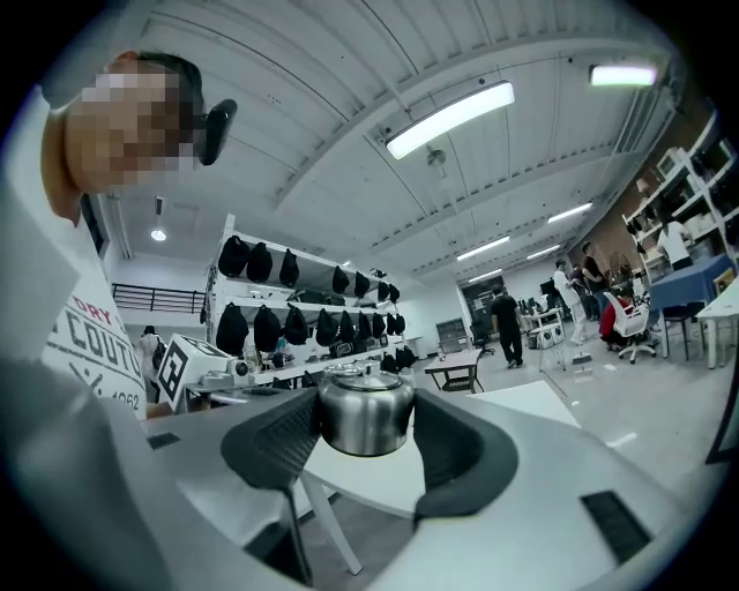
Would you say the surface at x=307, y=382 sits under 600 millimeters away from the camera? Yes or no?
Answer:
no
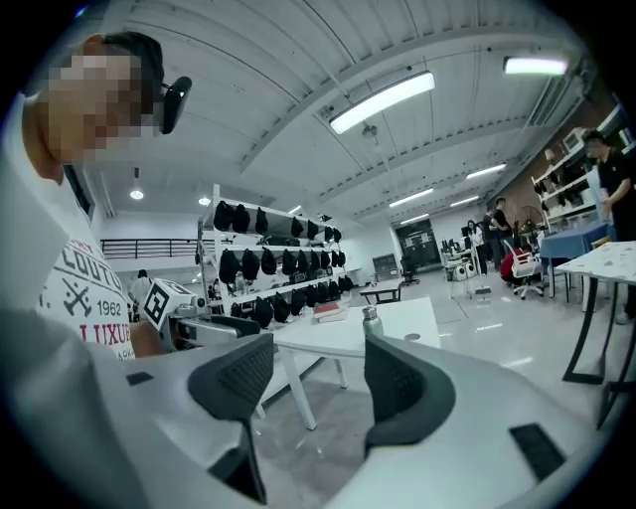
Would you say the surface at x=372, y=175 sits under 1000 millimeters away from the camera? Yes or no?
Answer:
no
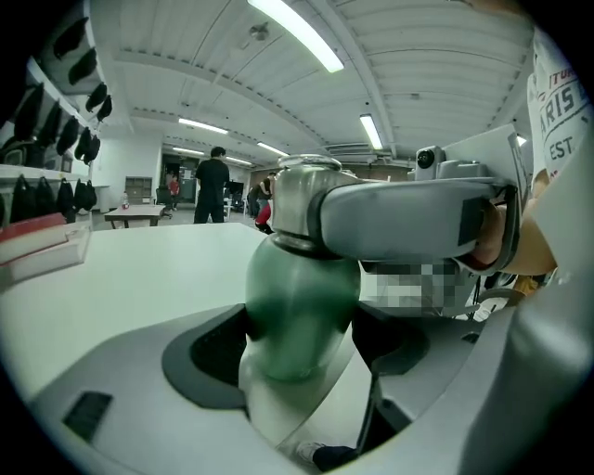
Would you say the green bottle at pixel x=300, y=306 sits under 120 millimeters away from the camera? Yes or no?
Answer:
yes
